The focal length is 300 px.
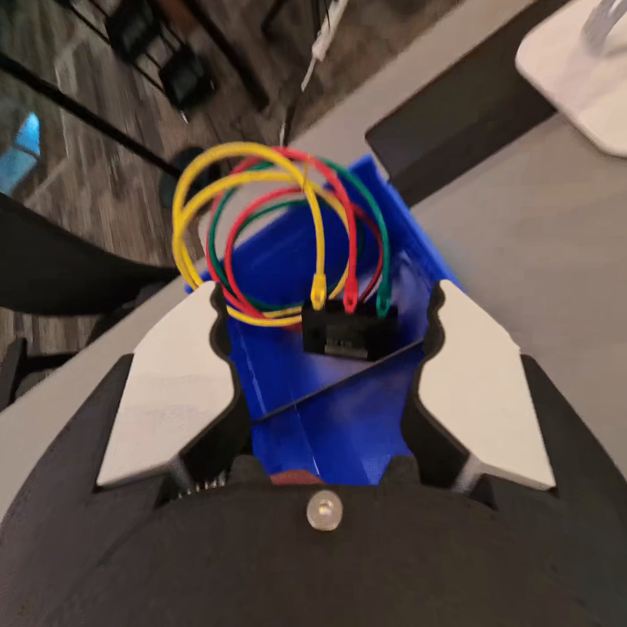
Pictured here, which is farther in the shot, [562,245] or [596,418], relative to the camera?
[562,245]

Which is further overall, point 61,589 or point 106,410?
point 106,410

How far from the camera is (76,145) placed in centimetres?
235.6

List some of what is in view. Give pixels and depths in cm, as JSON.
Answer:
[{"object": "small black switch", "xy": [350, 334], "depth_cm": 26.3}]

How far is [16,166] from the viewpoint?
2.713 metres

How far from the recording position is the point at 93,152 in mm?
2218

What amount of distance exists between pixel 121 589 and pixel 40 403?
86.7 centimetres

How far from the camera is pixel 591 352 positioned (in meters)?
0.223

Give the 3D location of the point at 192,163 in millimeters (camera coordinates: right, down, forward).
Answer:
(-624, -781, 1542)

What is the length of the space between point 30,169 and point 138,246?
1891mm

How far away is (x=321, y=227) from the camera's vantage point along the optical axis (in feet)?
0.746

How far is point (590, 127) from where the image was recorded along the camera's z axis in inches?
9.42

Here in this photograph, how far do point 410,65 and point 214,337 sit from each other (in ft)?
1.345

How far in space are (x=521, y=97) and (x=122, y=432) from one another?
0.395 metres

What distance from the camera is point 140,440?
0.216 feet

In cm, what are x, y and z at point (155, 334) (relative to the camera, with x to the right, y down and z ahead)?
(-4.8, 0.6, 9.5)

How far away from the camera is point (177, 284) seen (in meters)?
0.538

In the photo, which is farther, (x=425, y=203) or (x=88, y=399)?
(x=425, y=203)
